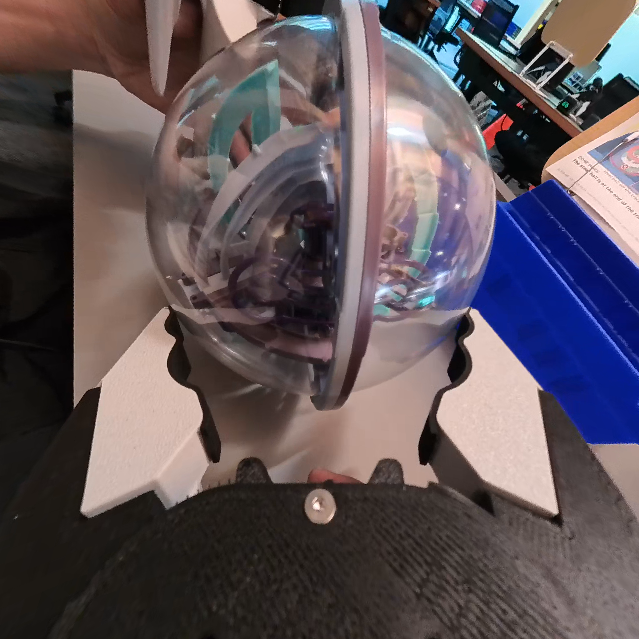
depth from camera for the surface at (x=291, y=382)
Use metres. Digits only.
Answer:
0.097
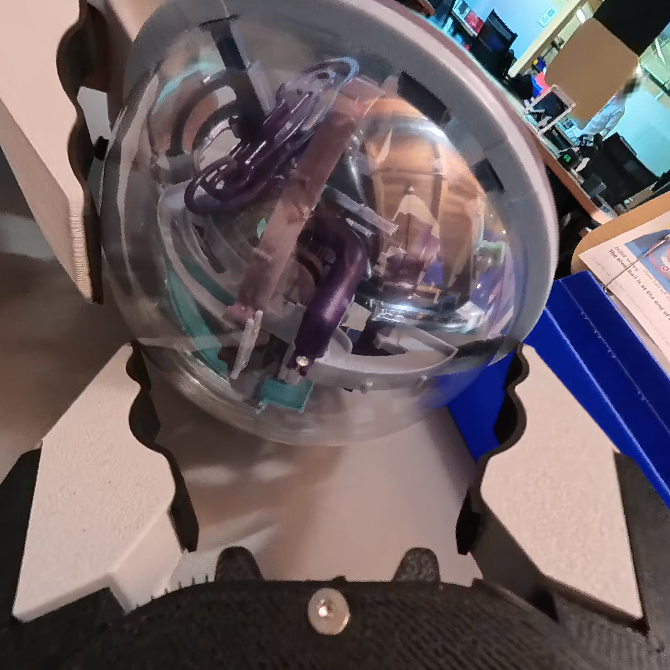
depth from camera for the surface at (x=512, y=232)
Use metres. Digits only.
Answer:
0.095
